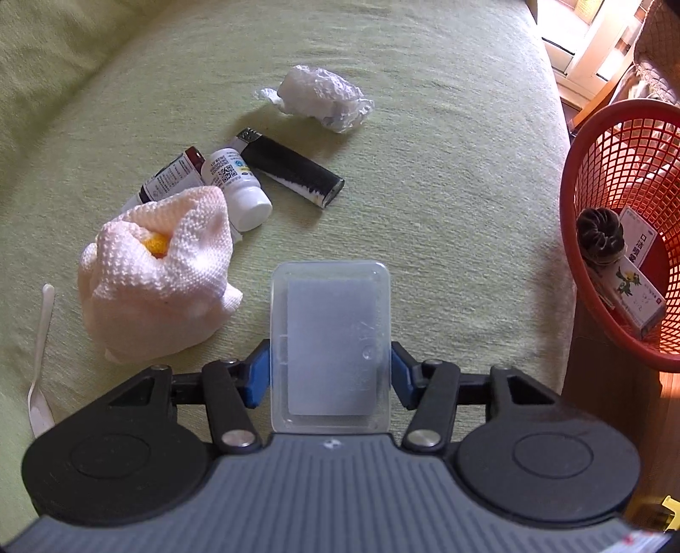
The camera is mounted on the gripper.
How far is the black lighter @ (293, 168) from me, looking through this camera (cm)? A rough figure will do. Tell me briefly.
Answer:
The camera depth at the black lighter @ (293, 168) is 19 centimeters.
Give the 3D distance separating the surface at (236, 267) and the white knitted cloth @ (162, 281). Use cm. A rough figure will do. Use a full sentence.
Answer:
Between the surface at (236, 267) and the white knitted cloth @ (162, 281), the distance is 7 centimeters.
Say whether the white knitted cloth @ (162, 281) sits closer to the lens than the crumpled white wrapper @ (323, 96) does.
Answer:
Yes.
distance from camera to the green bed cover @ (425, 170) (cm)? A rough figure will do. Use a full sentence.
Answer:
The picture puts the green bed cover @ (425, 170) at a depth of 20 centimeters.
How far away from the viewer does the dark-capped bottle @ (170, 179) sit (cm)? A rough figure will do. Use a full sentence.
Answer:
As far as I can tell, the dark-capped bottle @ (170, 179) is 17 centimeters from the camera.
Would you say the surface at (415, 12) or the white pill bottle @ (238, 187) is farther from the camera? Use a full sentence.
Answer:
Of the two, the surface at (415, 12) and the white pill bottle @ (238, 187), the farther is the surface at (415, 12).
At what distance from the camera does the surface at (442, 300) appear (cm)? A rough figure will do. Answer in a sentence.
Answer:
The distance from the camera to the surface at (442, 300) comes out to 18 centimeters.
